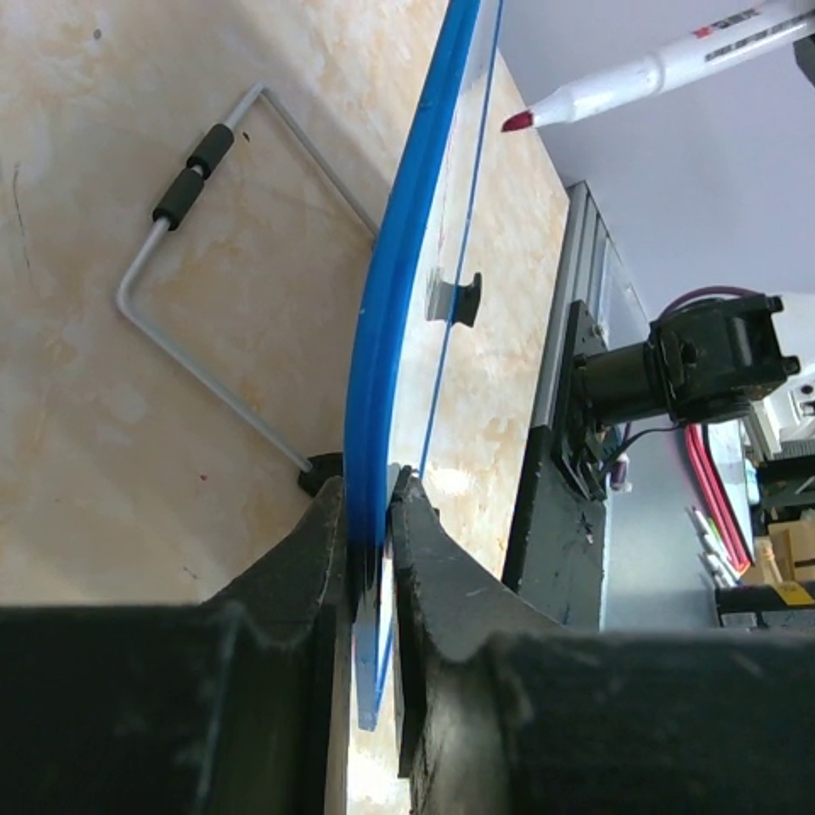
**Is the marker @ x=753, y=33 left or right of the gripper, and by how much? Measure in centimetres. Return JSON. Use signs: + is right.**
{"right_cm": 8.2}

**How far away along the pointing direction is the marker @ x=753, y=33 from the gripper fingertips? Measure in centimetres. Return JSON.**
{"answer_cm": 7.3}

